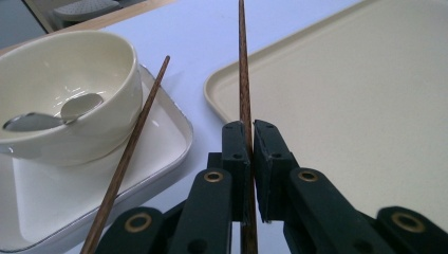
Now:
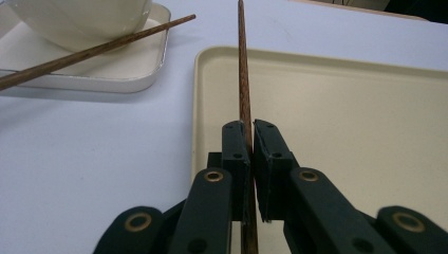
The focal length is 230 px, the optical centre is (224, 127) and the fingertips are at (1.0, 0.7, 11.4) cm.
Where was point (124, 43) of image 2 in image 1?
[143, 125]
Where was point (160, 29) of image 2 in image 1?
[155, 89]
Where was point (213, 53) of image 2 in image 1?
[217, 78]
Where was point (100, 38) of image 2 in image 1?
[123, 134]
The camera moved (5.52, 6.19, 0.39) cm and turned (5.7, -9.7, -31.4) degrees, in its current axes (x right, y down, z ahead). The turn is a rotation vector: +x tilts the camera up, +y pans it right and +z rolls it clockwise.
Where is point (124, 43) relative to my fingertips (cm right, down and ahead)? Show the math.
Match in image 1: (143, 125)
Lens distortion: small
Corrected for the turn = (143, 125) rotated by (-5.7, 9.7, 31.4) degrees = (189, 117)
Parallax in y = 117 - 43 = 74 px
Pixels from centre = 117 - 127 = -10 px
Depth = (focal length * move down - pixels from centre * move ahead) / parallax = (230 * 6.19 - (-10) * 0.39) / 74 = (1423.7 - (-3.9)) / 74 = 1427.6 / 74 = 19.3 cm
Right of the camera = (x - centre x) * depth / focal length = (124 - 224) * 19.3 / 230 = -8.4 cm
Down from the camera = (y - centre y) * depth / focal length = (43 - 127) * 19.3 / 230 = -7.0 cm
From the fingertips = (right, down, depth) - fingertips = (-8.4, -7.0, 19.3) - (1.0, 0.7, 11.4) = (-9.4, -7.7, 7.9) cm
Between the fingers? no
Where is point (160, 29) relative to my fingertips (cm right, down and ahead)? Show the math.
Match in image 1: (155, 89)
Lens distortion: small
Corrected for the turn = (155, 89) rotated by (-5.7, 9.7, 31.4) degrees = (217, 93)
Parallax in y = 93 - 29 = 64 px
Pixels from centre = 93 - 127 = -34 px
Depth = (focal length * move down - pixels from centre * move ahead) / parallax = (230 * 6.19 - (-34) * 0.39) / 64 = (1423.7 - (-13.26)) / 64 = 1436.96 / 64 = 22.5 cm
Right of the camera = (x - centre x) * depth / focal length = (160 - 224) * 22.5 / 230 = -6.3 cm
Down from the camera = (y - centre y) * depth / focal length = (29 - 127) * 22.5 / 230 = -9.6 cm
From the fingertips = (right, down, depth) - fingertips = (-6.3, -9.6, 22.5) - (1.0, 0.7, 11.4) = (-7.3, -10.3, 11.1) cm
Between the fingers? no
